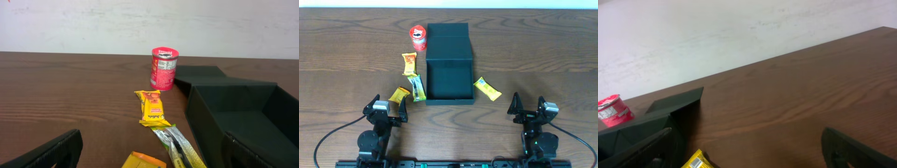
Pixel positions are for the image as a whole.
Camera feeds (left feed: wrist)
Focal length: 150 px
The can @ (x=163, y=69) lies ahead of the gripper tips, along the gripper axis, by 293 millimetres.
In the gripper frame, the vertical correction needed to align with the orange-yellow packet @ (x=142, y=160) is 132 millimetres down.
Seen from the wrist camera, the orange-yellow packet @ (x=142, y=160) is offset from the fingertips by 12 millimetres to the left.
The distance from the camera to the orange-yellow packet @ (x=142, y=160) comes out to 228 millimetres.
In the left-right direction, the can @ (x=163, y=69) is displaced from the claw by 32 millimetres to the right.
